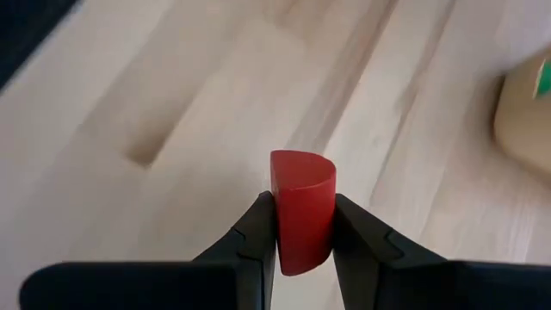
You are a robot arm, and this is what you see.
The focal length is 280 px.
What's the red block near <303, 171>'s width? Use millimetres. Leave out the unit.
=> 17
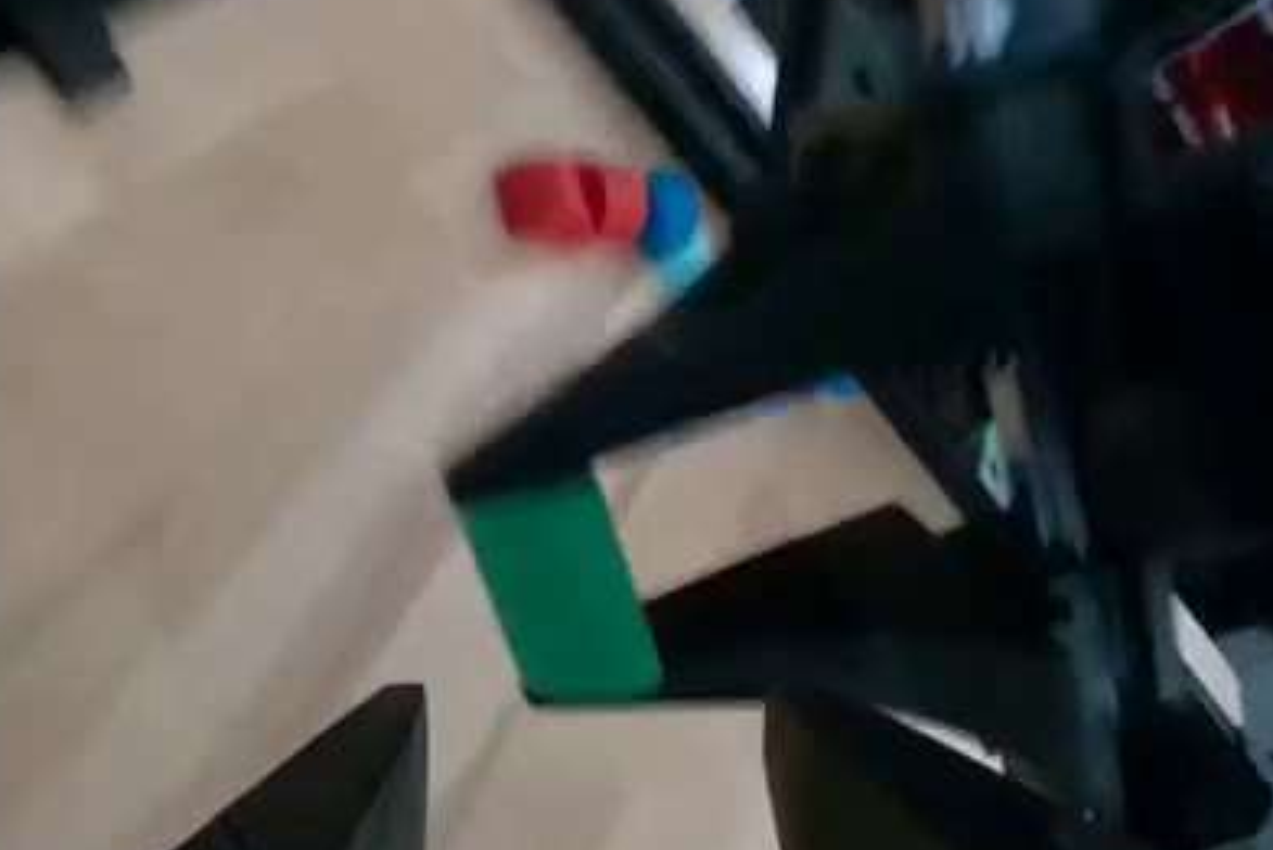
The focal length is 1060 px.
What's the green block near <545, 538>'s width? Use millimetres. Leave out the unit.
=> 21
